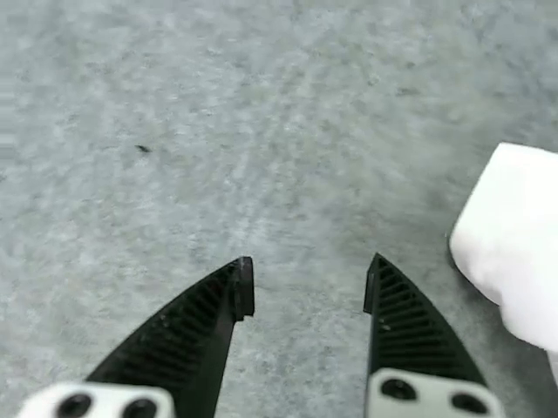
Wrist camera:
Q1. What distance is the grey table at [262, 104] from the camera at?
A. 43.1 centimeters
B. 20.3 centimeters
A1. B.

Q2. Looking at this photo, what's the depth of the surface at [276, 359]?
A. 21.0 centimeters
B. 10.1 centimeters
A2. A.

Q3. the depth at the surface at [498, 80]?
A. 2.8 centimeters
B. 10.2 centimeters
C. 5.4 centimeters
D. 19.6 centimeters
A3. D.

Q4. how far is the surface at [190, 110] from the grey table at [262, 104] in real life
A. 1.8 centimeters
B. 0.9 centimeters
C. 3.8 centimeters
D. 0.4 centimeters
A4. C.

